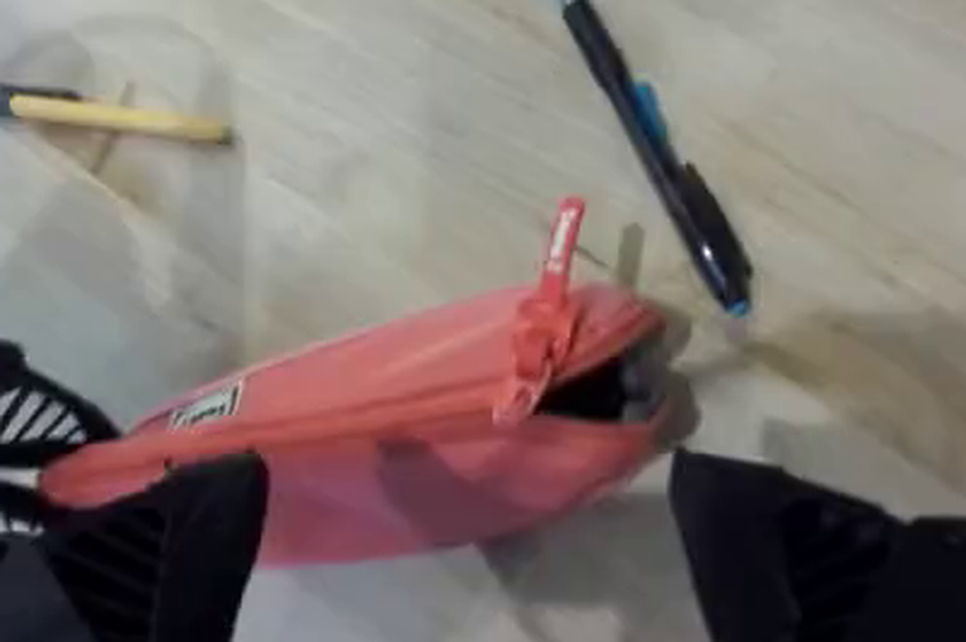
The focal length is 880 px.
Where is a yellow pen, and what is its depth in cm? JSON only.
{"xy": [27, 102], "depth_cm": 40.6}
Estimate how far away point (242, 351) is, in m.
0.386
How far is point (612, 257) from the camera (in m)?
0.335
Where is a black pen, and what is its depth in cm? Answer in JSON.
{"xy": [708, 235], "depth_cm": 31.6}
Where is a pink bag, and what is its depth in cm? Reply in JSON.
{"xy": [450, 423], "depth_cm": 26.5}
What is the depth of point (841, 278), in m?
0.311
